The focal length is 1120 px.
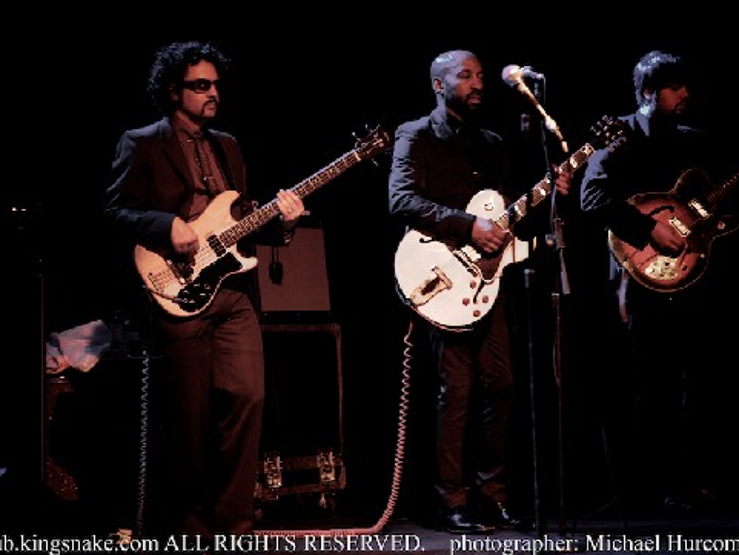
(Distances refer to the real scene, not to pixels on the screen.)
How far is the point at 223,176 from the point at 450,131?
1188 mm

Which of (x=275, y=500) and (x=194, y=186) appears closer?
(x=194, y=186)

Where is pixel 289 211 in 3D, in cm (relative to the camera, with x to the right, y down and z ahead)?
(-34, -28, 475)

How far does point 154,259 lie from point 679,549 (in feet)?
7.94

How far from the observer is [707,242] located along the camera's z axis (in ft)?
18.2

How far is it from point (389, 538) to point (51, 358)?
1.87 m

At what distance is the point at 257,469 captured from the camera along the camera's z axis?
202 inches

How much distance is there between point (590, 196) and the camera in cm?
552

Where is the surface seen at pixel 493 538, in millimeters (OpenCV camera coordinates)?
(537, 1128, 4847)

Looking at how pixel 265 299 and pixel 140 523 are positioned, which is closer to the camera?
pixel 140 523

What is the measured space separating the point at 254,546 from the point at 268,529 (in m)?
0.75

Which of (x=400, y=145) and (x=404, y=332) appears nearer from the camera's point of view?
(x=400, y=145)

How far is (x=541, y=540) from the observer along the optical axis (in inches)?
134

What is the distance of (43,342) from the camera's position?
473 cm

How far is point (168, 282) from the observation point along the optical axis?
4630 millimetres

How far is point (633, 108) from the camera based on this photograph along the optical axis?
6.68 m

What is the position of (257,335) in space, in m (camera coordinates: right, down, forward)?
(-0.48, 0.25, 4.80)

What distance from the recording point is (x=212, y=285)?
15.3 feet

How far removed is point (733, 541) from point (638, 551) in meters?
0.40

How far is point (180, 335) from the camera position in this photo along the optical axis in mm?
4620

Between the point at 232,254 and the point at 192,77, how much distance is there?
783mm
